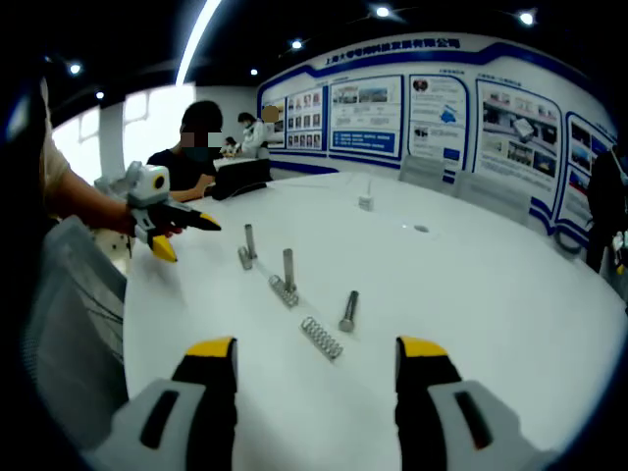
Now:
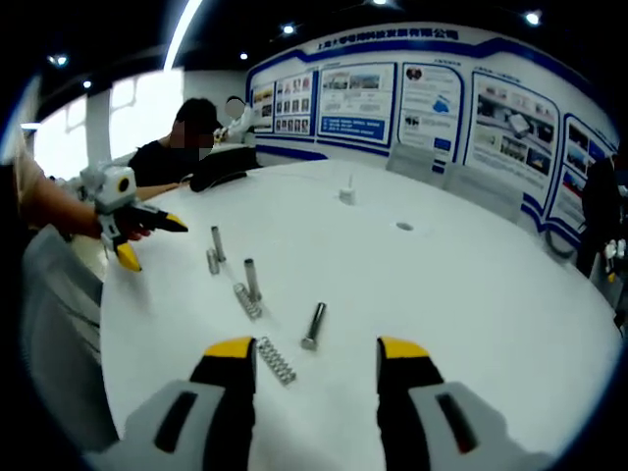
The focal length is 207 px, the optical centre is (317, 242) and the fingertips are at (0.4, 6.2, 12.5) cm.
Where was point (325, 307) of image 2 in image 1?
[357, 295]
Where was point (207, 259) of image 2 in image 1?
[239, 257]
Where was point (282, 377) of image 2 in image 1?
[329, 352]
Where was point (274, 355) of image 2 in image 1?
[321, 333]
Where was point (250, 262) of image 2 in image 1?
[288, 253]
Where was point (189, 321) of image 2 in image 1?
[225, 310]
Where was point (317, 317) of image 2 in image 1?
[352, 302]
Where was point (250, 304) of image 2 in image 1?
[286, 294]
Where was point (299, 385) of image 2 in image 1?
[342, 362]
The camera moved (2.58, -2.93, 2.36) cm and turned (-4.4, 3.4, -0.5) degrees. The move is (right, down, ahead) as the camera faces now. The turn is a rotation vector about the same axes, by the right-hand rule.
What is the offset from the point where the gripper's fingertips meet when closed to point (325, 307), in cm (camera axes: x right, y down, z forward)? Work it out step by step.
In image 1: (357, 295)
Lens distortion: small
Without the rotation = (357, 295) rotated by (4.4, -3.4, 0.5) degrees = (343, 278)
Disparity in y = 278 - 307 = -29 px
Pixels from centre = 278 - 242 = 36 px
Depth = (focal length * move down - pixels from centre * move ahead) / disparity = (207 * (-2.93) - 36 * 2.36) / (-29) = (-606.51 - 84.96) / (-29) = -691.47 / (-29) = 23.8 cm
Right of the camera ~ 1.0 cm
Down from the camera ~ 7.8 cm
From the fingertips = (right, down, depth) - fingertips = (1.0, 7.8, 23.8) - (0.4, 6.2, 12.5) = (0.6, 1.6, 11.3) cm
Between the fingers? no
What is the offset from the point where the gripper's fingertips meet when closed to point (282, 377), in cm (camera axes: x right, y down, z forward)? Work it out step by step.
In image 1: (329, 352)
Lens distortion: too large to triangulate
Depth ~ 16.0 cm
Right of the camera ~ -3.2 cm
Down from the camera ~ 12.4 cm
From the fingertips = (right, down, depth) - fingertips = (-3.2, 12.4, 16.0) - (0.4, 6.2, 12.5) = (-3.6, 6.2, 3.5) cm
Between the fingers? no
